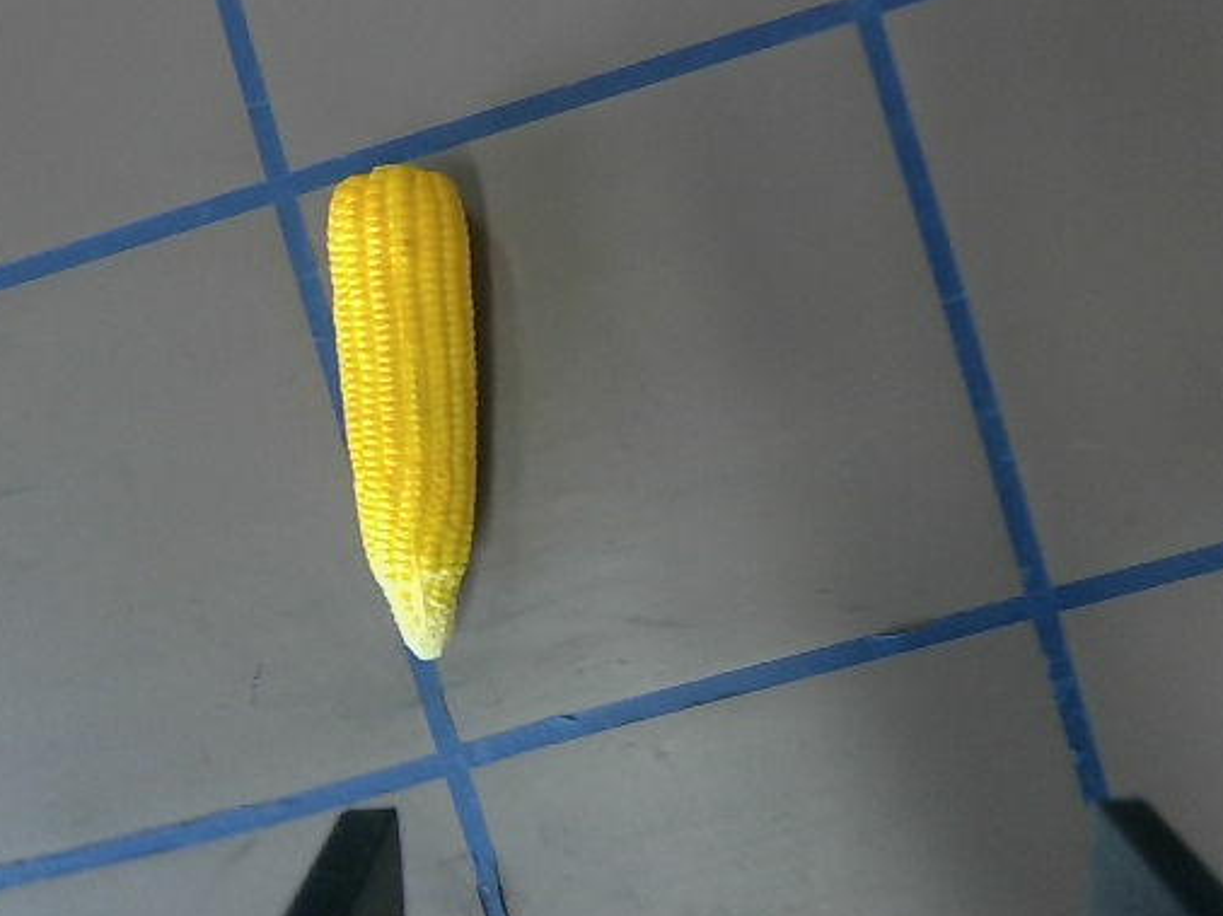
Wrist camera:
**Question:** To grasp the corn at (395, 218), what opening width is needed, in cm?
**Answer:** 4.7cm

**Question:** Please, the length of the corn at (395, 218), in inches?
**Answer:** 7.2in

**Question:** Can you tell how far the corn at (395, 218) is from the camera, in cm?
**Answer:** 39.7cm

